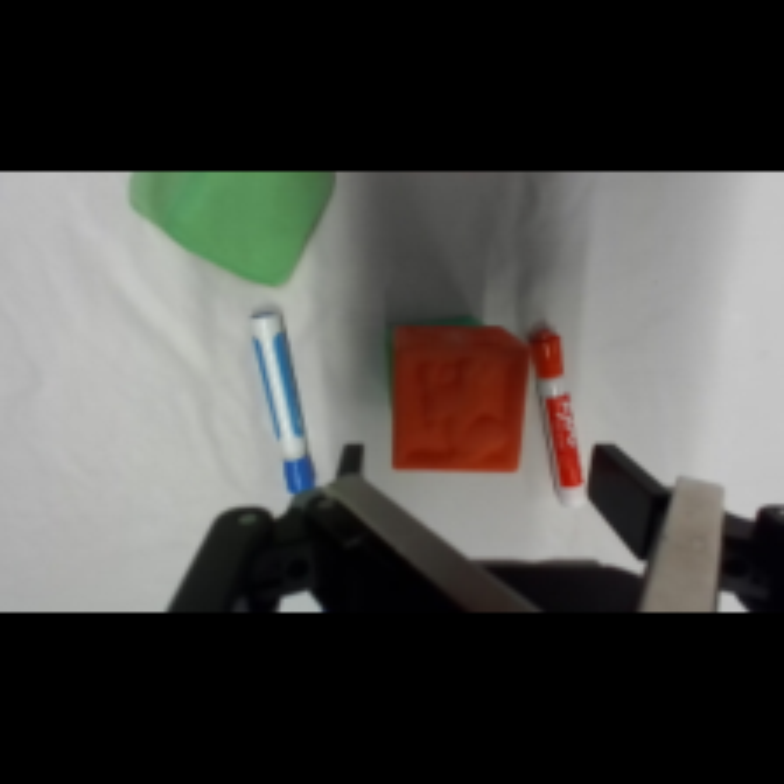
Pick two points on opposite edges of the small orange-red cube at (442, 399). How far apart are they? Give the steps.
Actual size: about 5.3 cm
Edges: (393, 399), (523, 399)
Size in the image = 523 - 393 = 130 px
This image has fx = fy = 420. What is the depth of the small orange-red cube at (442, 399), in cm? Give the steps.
Depth = focal length * actual size / size in the image = 420 * 5.3 / 130 = 17.1 cm
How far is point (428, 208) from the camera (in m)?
0.242
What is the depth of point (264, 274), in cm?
23.8
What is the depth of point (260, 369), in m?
0.257
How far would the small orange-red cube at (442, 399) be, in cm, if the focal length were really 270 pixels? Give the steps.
Depth = focal length * actual size / size in the image = 270 * 5.3 / 130 = 11.0 cm
